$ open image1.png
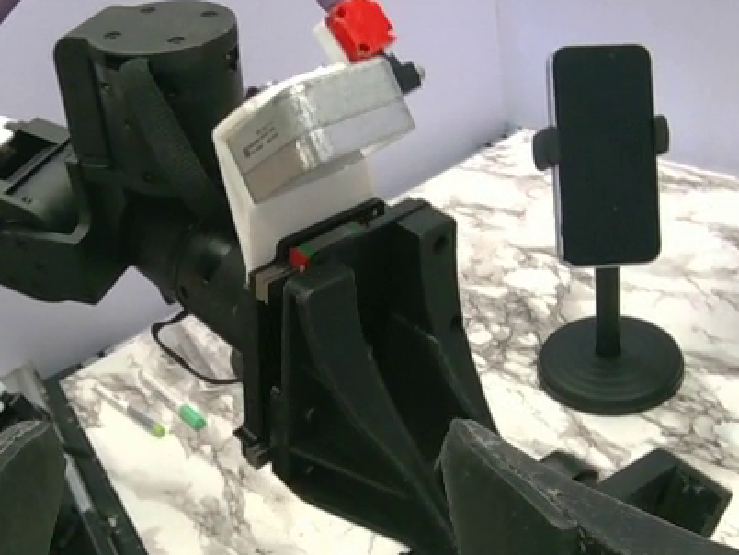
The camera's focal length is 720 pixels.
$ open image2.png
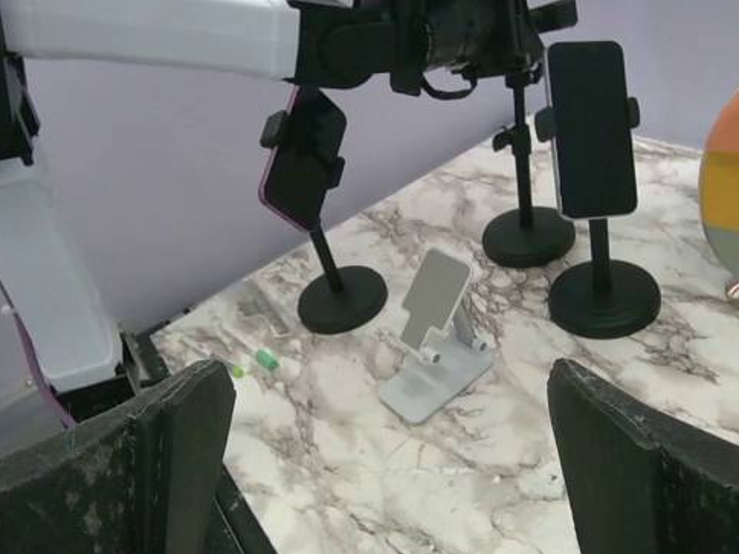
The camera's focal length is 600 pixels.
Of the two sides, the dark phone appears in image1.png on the right.
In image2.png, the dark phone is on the right.
